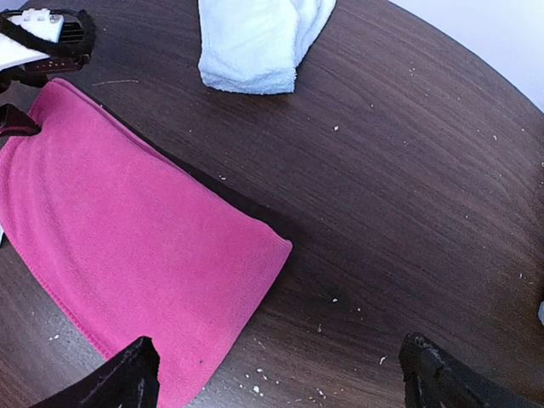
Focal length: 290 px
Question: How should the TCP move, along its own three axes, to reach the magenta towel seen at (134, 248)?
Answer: 10.8 centimetres left, 2.3 centimetres down and 10.3 centimetres forward

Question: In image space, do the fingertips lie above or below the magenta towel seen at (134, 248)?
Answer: below

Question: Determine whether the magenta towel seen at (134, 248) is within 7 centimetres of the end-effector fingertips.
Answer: no

